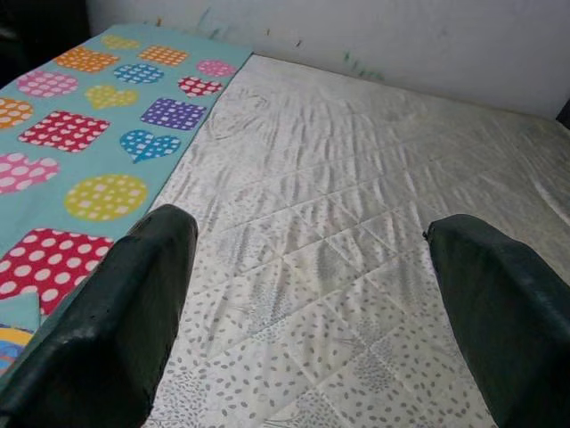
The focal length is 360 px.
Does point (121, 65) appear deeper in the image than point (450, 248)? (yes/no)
Yes.
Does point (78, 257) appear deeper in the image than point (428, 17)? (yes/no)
No.
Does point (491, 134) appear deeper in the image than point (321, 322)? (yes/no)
Yes.
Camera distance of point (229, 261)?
The camera sees point (229, 261) at a depth of 56.2 centimeters.
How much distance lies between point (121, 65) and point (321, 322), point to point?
distance from point (121, 65) to point (321, 322) is roughly 89.9 centimeters
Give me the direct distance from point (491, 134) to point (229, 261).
The direct distance between point (491, 134) and point (229, 261) works out to 98.4 centimeters.
